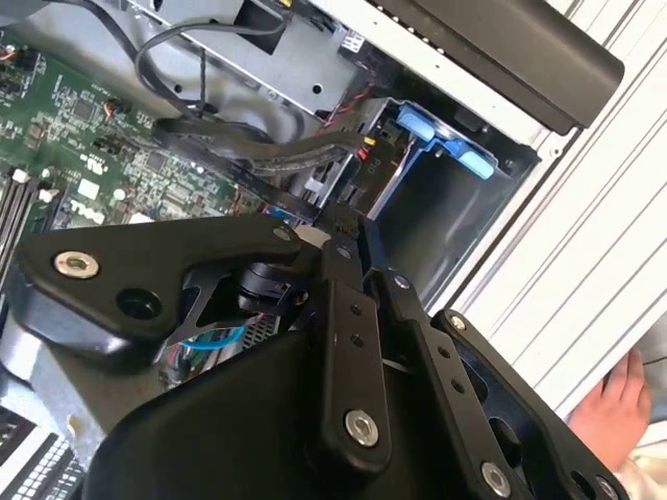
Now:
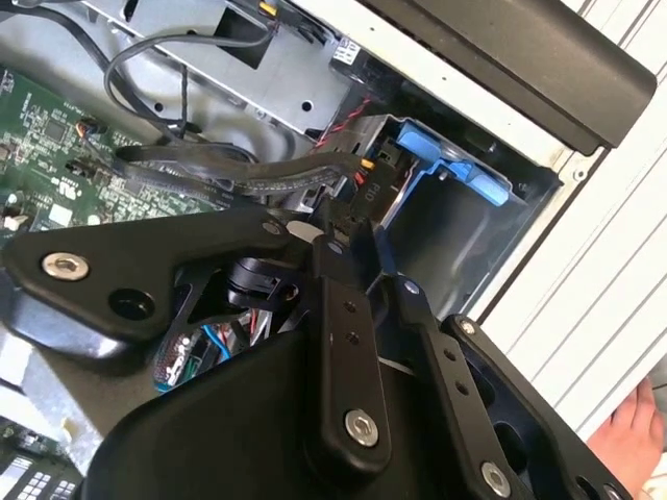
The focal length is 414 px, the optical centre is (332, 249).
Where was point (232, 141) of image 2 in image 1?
[247, 120]
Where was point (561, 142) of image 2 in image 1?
[539, 122]
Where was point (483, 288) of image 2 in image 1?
[470, 252]
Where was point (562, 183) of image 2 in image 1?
[540, 160]
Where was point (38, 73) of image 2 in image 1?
[67, 56]
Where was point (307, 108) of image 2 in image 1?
[318, 91]
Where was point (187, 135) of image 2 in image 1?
[204, 116]
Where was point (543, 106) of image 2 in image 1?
[524, 91]
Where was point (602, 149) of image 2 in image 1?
[576, 129]
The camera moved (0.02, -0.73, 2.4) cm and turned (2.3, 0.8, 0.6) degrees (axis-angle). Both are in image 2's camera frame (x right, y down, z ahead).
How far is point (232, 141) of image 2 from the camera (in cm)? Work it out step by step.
Same point in image 1: (247, 120)
Lens distortion: small
Without the rotation = (247, 120) rotated by (-2.3, -0.8, -0.6) degrees = (241, 139)
Shift in x = 241 - 232 = 9 px, too small to triangulate
Estimated depth: about 28.6 cm
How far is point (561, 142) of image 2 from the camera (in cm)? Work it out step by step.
Same point in image 1: (539, 122)
Lens distortion: small
Without the rotation = (539, 122) rotated by (-2.3, -0.8, -0.6) degrees = (528, 139)
Shift in x = 528 - 561 = -33 px
Pixels from centre = 528 - 332 = 196 px
Depth = (focal length * move right - pixels from centre * move ahead) / shift = (414 * 0.02 - 196 * 2.4) / (-33) = (8.28 - 470.4) / (-33) = -462.12 / (-33) = 14.0 cm
